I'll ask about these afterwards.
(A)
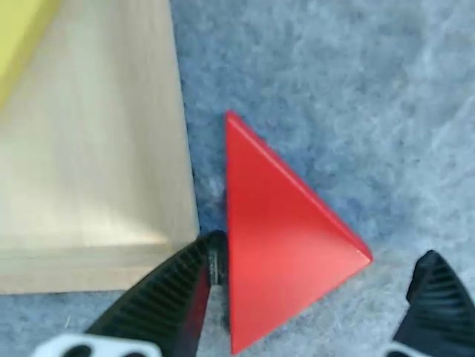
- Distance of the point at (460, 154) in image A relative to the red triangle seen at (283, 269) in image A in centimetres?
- 6.7 centimeters
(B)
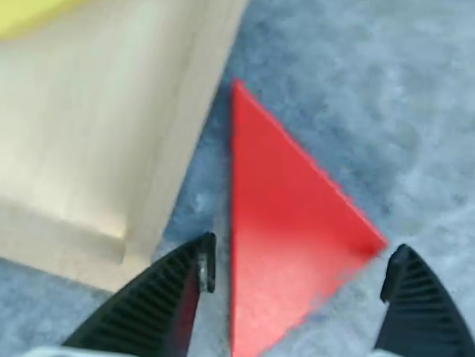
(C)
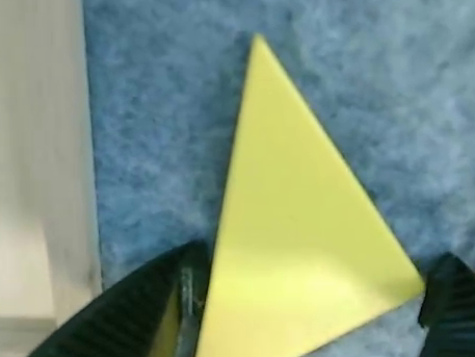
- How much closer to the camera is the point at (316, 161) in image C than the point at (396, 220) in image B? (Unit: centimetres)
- 2.5 centimeters
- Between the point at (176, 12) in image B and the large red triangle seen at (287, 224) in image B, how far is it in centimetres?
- 7.0 centimeters
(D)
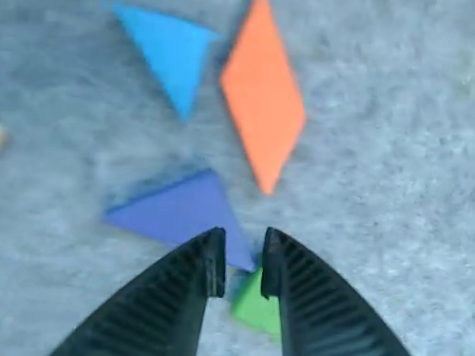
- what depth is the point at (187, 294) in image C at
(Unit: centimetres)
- 11.2 centimeters
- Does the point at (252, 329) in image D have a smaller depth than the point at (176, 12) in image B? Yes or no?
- no
